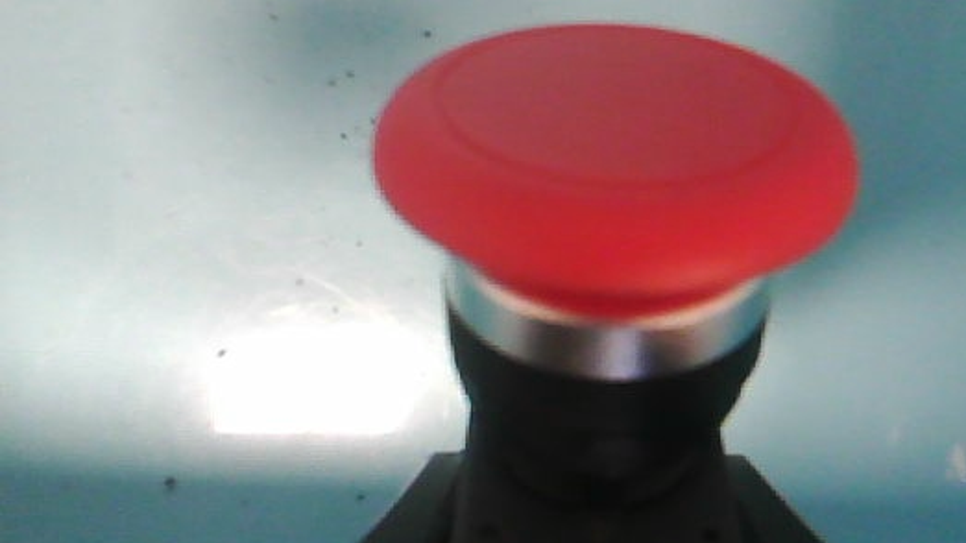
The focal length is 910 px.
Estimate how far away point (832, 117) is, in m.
0.08
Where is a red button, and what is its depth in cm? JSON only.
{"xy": [621, 170], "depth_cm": 7.2}
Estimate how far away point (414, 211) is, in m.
0.07
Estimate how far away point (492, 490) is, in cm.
9.0
